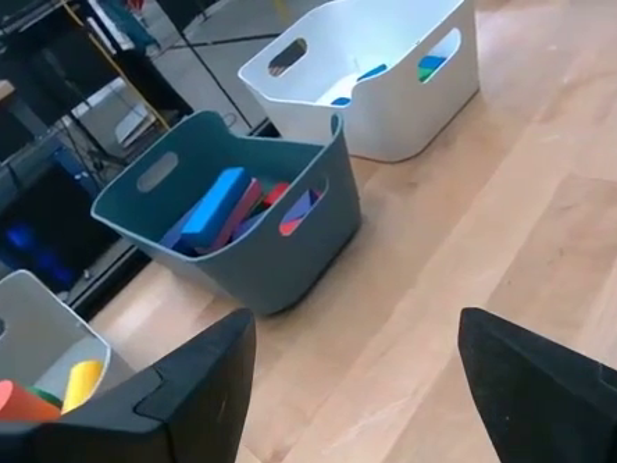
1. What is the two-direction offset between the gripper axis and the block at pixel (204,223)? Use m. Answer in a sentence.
To center the block at pixel (204,223) on the tool axis, the gripper moves 0.092 metres left and 0.038 metres down.
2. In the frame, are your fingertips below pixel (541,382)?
No.
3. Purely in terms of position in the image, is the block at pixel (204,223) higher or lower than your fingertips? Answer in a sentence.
In the image, the block at pixel (204,223) appears higher than the fingertips.
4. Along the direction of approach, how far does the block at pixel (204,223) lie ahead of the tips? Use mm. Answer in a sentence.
Counting only the direction the gripper points, the block at pixel (204,223) is ahead of the jaw tips by 233 millimetres.
